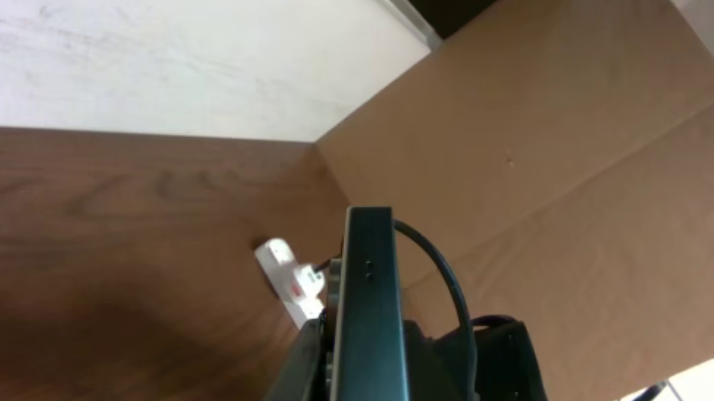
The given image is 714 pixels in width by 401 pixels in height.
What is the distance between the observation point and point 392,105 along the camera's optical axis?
1.09 metres

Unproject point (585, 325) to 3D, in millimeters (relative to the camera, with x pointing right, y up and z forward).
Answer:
(457, -249, 945)

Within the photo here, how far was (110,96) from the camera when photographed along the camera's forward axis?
560mm

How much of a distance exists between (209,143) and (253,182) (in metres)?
0.10

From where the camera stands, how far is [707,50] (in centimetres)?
81.9

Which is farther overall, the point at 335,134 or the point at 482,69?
the point at 335,134

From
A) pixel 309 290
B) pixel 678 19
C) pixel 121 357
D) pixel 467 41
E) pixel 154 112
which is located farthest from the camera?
pixel 467 41

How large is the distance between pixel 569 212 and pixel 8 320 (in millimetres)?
895

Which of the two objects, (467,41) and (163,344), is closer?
(163,344)

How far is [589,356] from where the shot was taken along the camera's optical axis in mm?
944

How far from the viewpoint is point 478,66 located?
3.283ft

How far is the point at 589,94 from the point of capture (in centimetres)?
90.7

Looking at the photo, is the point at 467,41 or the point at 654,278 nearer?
the point at 654,278

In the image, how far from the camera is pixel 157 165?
66.9cm

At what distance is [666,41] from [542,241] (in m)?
0.44

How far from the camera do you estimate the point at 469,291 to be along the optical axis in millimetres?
1045

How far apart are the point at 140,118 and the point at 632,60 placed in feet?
2.81

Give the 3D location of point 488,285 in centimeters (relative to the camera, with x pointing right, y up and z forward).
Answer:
(28.3, -18.2, 102.5)

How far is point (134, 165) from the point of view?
631mm

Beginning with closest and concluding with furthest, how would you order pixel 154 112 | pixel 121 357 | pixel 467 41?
pixel 121 357, pixel 154 112, pixel 467 41

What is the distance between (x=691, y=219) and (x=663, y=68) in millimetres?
285

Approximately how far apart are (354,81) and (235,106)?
286mm

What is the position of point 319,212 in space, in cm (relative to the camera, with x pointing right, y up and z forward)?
(-7.7, -2.3, 100.4)
